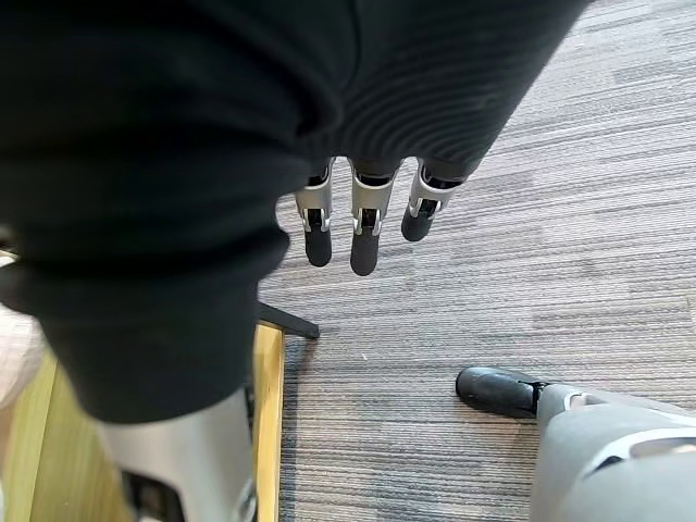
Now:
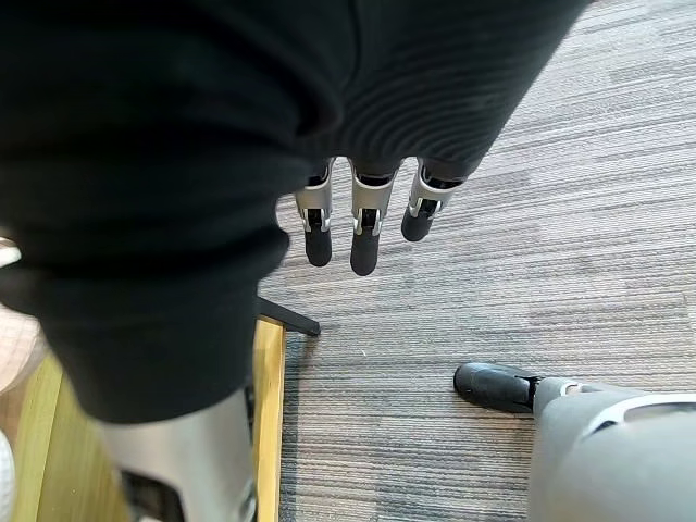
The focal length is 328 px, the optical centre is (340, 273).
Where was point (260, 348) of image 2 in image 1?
[259, 353]
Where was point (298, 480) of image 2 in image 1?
[297, 486]
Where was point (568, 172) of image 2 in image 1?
[571, 173]
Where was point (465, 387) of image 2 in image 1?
[468, 392]
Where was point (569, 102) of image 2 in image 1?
[572, 102]
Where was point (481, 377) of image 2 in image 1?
[483, 382]
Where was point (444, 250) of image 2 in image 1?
[445, 252]
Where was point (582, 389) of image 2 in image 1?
[586, 401]
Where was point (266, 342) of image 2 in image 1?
[265, 346]
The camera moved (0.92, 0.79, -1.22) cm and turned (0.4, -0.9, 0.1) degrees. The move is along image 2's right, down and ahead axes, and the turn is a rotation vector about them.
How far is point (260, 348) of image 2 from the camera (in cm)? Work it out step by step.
In image 1: (259, 353)
Lens distortion: small
With the camera's turn undone = (259, 353) rotated by (-0.4, 0.9, -0.1) degrees = (264, 355)
Shift in y = 355 - 348 = 7 px, too small to triangulate
Estimated depth ≈ 51.7 cm
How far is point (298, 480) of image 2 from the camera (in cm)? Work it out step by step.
In image 1: (297, 486)
Lens distortion: small
With the camera's turn undone = (297, 486) rotated by (-0.4, 0.9, -0.1) degrees = (302, 489)
Shift in y = 489 - 480 = 9 px, too small to triangulate
Estimated depth ≈ 55.4 cm
